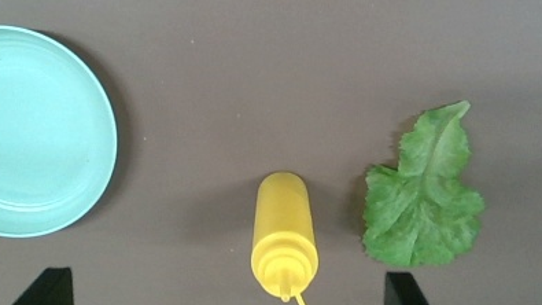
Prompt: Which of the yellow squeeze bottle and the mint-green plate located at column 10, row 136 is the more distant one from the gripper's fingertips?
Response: mint-green plate

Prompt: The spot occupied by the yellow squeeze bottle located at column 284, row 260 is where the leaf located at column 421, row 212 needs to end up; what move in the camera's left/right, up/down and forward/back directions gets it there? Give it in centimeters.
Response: 13.4 to the left, 0.1 down, 13.9 back

